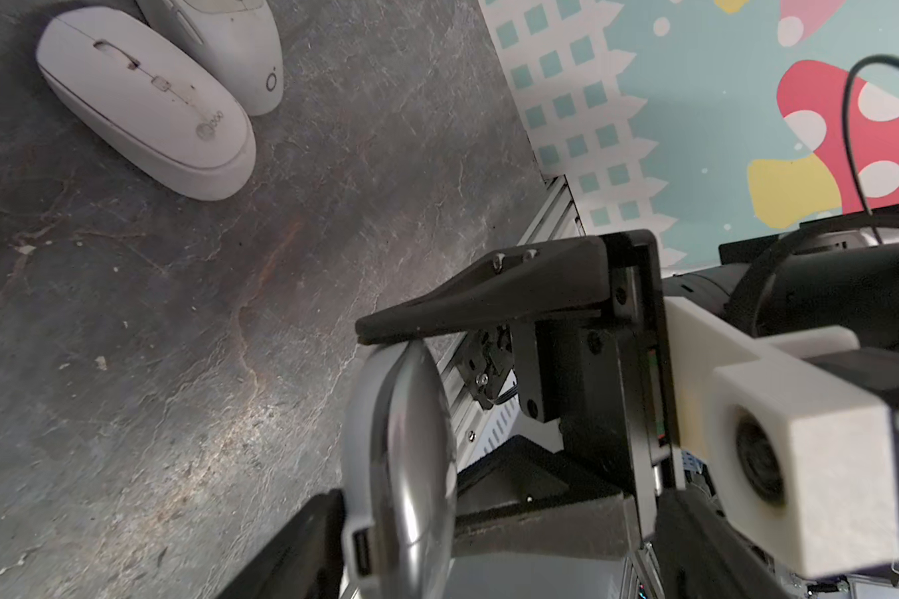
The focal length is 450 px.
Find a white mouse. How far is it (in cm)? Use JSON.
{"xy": [123, 77], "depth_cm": 21.2}
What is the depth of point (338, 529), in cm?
9.1
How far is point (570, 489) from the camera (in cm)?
16.1
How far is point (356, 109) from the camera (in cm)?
36.5
